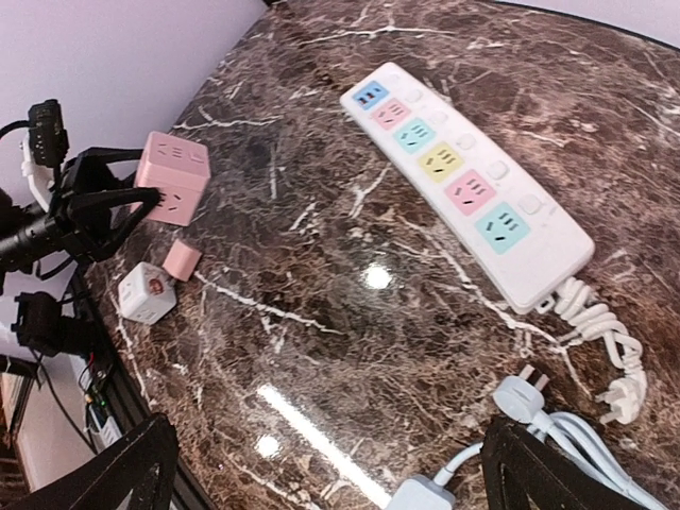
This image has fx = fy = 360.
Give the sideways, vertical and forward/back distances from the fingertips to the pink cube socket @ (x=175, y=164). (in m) 0.134 m left, 0.034 m up, 0.232 m forward
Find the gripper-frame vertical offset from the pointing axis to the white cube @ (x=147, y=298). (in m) 0.133 m down
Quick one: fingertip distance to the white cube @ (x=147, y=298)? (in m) 0.383 m
